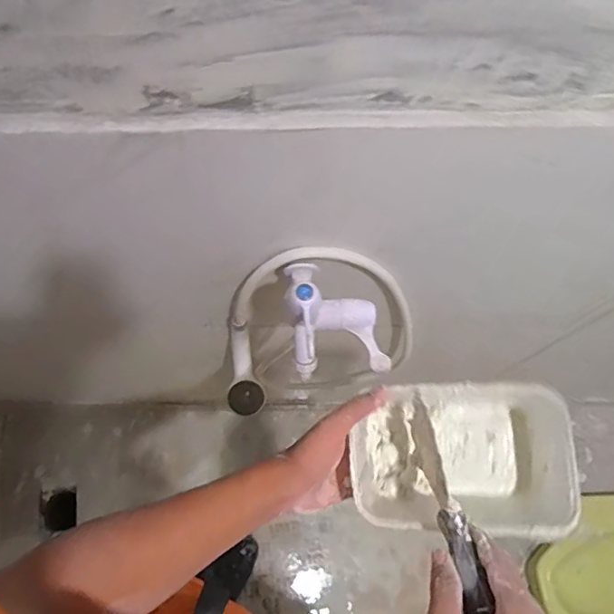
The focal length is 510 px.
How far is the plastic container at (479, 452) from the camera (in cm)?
46.2
